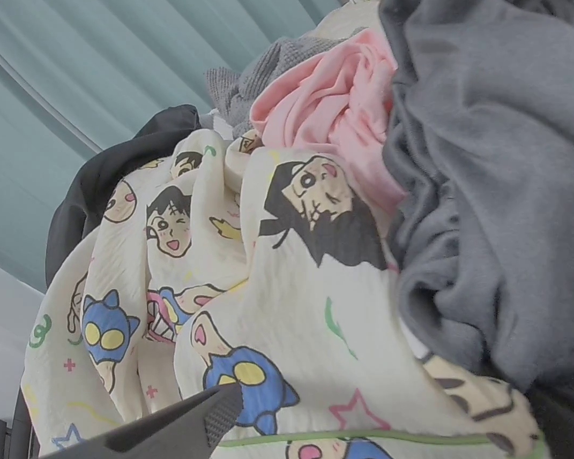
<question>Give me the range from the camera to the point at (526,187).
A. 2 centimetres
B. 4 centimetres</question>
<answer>B</answer>
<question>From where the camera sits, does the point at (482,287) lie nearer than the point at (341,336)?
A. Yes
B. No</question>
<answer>A</answer>
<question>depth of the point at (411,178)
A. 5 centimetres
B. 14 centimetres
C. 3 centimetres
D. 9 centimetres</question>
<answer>D</answer>
